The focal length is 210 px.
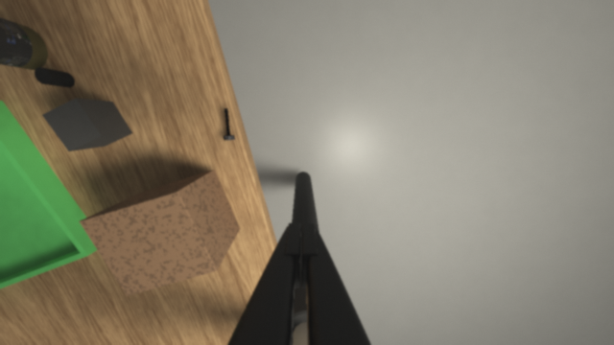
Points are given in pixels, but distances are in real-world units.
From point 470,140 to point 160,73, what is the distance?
1.467 m

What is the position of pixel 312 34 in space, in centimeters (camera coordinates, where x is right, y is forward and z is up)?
(2.6, 104.9, 68.9)

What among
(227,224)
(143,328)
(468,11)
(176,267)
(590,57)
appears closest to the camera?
(176,267)

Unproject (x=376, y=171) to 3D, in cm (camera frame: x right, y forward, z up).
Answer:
(41.0, 123.6, 0.8)

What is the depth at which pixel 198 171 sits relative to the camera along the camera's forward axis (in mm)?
295

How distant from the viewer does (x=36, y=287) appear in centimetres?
33.6

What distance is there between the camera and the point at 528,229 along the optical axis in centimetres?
136.1

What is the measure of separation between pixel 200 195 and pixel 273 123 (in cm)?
96.0

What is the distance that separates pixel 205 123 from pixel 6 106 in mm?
250

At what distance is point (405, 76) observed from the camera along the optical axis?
1.109 metres

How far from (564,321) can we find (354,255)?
1.723 meters

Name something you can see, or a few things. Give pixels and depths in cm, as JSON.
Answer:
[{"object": "cap", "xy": [54, 78], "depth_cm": 24.1}, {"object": "bolt", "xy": [227, 126], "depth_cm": 27.2}, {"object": "block", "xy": [87, 124], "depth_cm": 23.2}, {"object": "box", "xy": [165, 233], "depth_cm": 21.7}]

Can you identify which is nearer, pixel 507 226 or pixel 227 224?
pixel 227 224

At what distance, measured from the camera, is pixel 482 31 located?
1.065 meters

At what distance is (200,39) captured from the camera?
25.5 cm

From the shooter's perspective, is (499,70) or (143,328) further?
(499,70)

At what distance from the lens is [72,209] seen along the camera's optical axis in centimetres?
29.5

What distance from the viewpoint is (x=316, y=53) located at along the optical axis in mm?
1070
